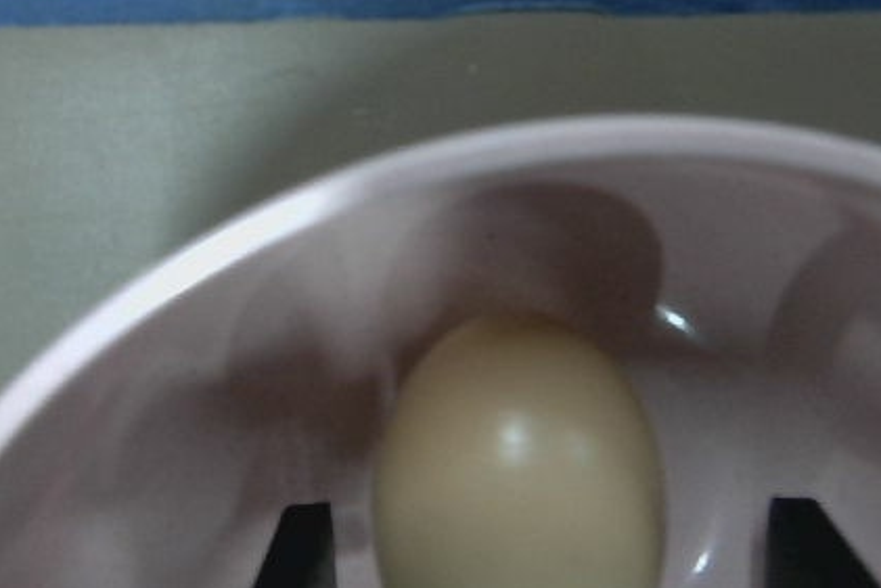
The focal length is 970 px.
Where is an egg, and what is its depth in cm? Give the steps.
Location: (517, 482)
Endpoints: (373, 509), (662, 509)
Apparent size = 662 - 373 = 289 px
Actual size ≈ 4.1 cm
Depth = focal length × actual size / apparent size = 970 × 4.1 / 289 = 13.8 cm
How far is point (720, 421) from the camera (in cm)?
16.3
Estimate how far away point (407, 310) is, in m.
0.16
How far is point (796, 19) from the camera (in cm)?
15.1
